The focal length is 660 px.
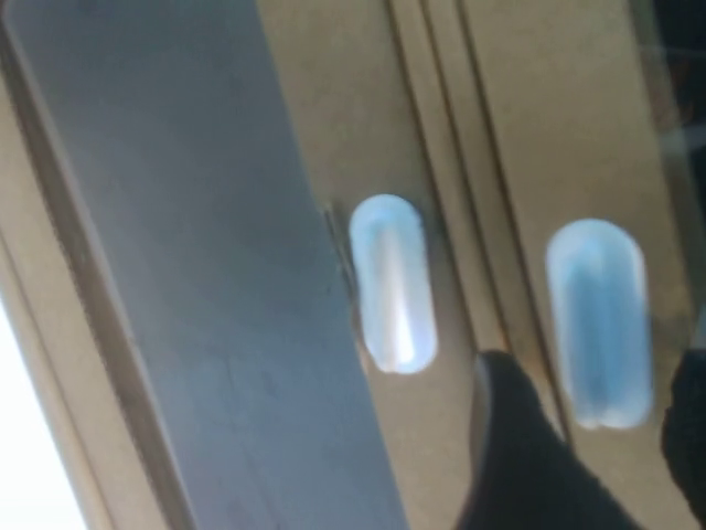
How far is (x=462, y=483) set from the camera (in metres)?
0.16

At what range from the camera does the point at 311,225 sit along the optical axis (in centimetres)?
16.2

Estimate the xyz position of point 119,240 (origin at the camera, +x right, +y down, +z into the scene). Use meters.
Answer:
(-0.063, -0.009, 0.189)

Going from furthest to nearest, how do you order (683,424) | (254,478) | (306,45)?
1. (254,478)
2. (306,45)
3. (683,424)

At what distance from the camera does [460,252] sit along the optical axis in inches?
5.59

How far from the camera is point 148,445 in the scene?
0.662 ft

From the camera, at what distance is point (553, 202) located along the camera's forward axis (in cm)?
12.6

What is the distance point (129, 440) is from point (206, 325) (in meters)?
0.05

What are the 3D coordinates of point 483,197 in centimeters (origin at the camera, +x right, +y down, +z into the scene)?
(2.8, -1.5, 13.6)

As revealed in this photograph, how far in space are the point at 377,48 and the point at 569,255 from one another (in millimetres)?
57

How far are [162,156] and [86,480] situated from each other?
104mm

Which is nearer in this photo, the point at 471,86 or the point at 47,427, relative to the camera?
the point at 471,86

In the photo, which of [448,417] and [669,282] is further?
[448,417]

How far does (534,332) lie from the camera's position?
13.8 centimetres

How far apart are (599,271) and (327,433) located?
8.7 cm

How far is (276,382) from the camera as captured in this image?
0.18m

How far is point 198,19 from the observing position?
162 mm
